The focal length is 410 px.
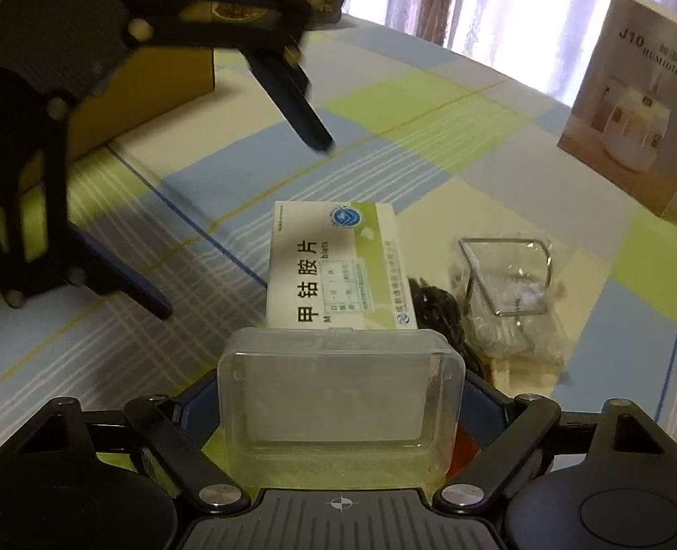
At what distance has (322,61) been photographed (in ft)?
1.445

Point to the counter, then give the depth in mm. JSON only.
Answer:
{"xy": [453, 143], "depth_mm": 345}

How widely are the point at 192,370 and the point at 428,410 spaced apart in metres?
0.133

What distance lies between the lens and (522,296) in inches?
8.43

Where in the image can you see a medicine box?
(342, 265)

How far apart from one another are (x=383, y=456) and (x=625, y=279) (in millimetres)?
262

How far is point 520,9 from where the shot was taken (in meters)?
1.029

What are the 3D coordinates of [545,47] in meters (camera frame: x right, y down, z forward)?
(0.669, -0.738, 1.064)

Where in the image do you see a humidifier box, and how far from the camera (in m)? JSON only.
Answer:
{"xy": [646, 99], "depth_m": 0.272}

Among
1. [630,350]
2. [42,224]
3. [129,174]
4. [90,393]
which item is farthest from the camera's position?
[129,174]

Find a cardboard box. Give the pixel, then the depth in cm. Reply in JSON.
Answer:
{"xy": [142, 99], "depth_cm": 31.7}

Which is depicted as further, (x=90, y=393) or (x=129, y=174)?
(x=129, y=174)

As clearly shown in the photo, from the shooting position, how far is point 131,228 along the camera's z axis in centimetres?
24.9

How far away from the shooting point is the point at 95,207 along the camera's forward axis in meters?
0.259

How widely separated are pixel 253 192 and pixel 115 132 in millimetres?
161

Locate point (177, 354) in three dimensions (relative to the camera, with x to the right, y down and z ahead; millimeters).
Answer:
(-81, 40, 195)

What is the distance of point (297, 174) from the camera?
0.970ft

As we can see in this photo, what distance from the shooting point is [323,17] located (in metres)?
0.509

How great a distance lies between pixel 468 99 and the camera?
16.28 inches

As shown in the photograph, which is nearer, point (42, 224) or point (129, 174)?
point (42, 224)

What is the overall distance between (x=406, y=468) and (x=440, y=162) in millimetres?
270
